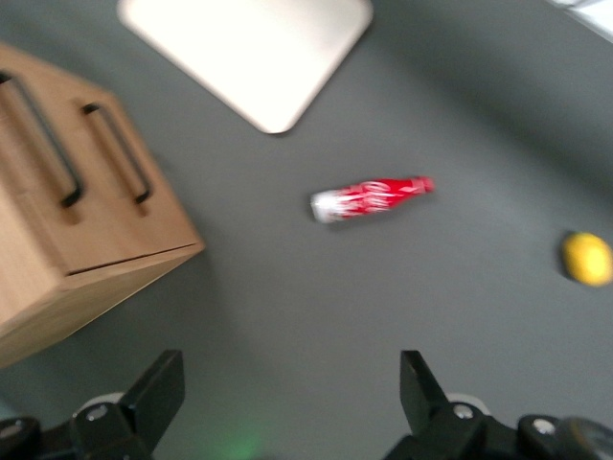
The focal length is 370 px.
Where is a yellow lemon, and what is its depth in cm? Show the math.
Location: (588, 258)
Opposite edges: (587, 233), (587, 284)
Size in pixels = 284 - 233 = 51 px
True size: about 8.2 cm
Distance = focal length * true size / size in pixels = 370 * 8.2 / 51 = 59.5 cm
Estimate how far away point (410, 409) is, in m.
0.123
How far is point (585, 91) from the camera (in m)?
0.588
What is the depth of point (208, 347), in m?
0.711
